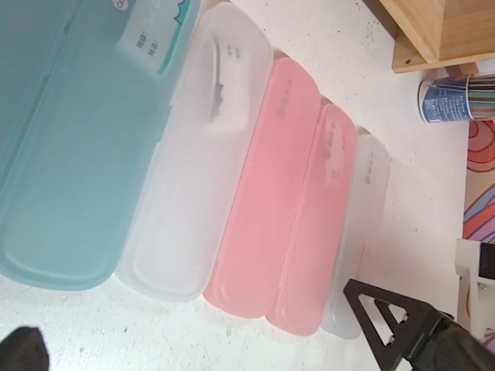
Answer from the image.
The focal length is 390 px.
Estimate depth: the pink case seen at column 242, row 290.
31.6cm
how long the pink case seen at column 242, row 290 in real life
21.6cm
